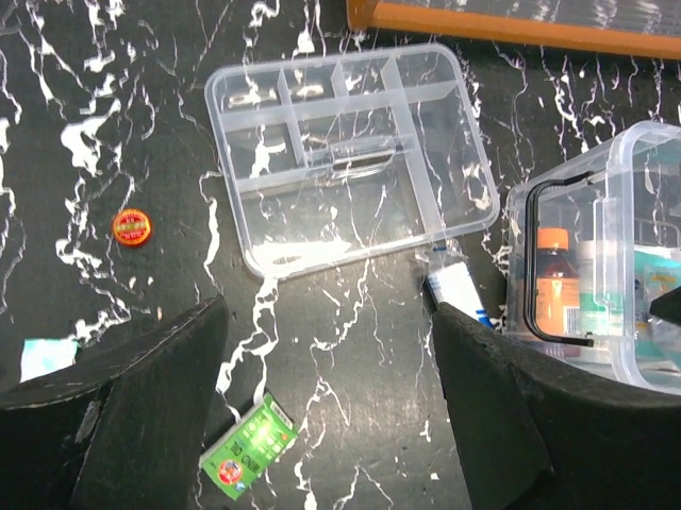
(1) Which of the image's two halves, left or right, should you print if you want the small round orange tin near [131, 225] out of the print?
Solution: right
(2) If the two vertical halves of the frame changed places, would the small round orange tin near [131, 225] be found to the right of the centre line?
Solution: yes
